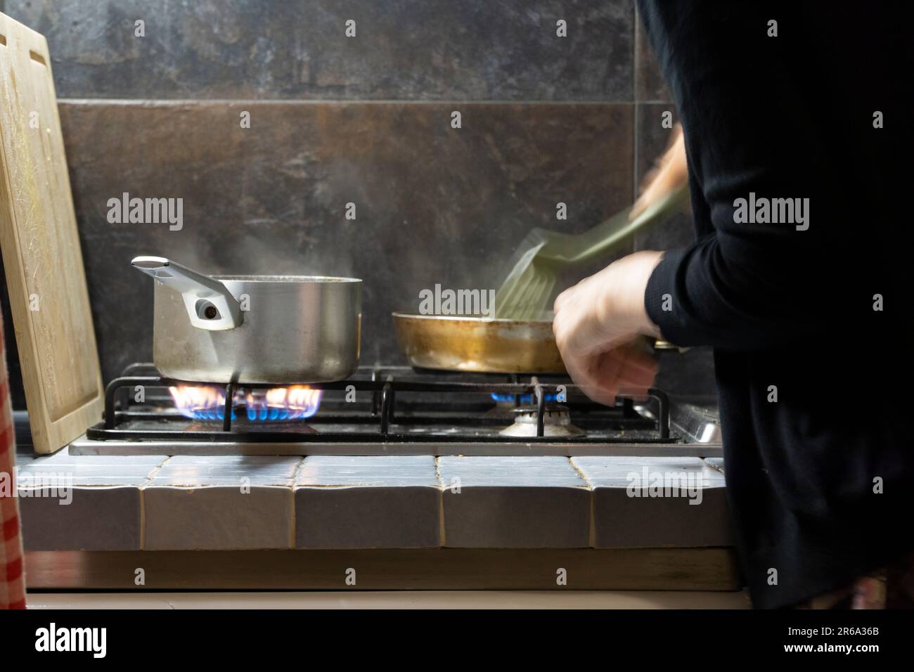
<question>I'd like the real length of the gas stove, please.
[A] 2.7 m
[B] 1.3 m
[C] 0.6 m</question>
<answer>C</answer>
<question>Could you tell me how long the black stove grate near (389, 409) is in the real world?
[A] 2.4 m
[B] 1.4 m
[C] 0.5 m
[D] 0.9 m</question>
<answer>C</answer>
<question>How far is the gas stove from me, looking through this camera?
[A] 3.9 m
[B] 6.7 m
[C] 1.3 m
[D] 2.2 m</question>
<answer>C</answer>
